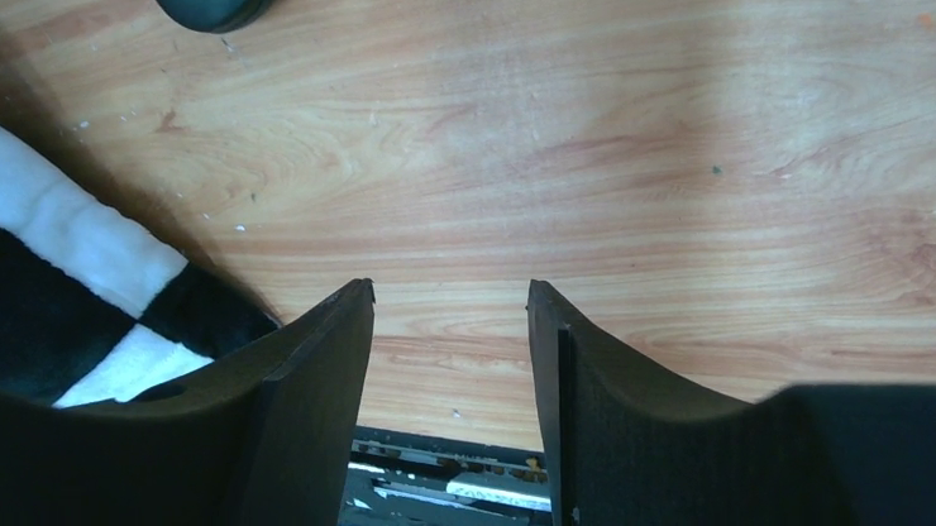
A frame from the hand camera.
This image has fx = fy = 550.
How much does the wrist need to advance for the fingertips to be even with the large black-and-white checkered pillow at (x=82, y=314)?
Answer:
6.7 cm
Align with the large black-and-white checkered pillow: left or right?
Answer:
left
